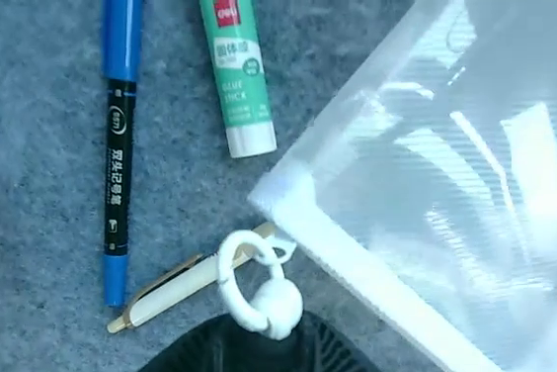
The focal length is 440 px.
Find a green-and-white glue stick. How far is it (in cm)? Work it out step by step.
Position in the image: (237, 80)
Edge pixels: (215, 80), (263, 70)
Span in pixels = √((263 - 215)² + (80 - 70)²) = 49 px
True span ≈ 1.9 cm
Depth = focal length · true span / span in pixels = 440 · 1.9 / 49 = 17.1 cm
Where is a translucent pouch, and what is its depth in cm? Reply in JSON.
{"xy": [452, 198], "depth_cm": 19.9}
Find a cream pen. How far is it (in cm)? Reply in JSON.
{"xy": [181, 291], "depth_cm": 20.5}
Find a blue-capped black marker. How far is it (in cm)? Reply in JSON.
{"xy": [119, 148], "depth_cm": 18.4}
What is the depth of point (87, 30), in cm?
18.2
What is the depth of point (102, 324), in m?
0.218
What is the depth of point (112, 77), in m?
0.178
